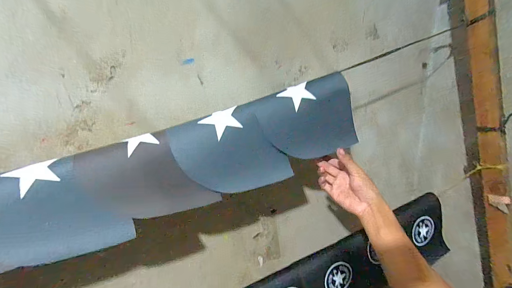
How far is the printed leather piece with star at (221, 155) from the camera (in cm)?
43.9
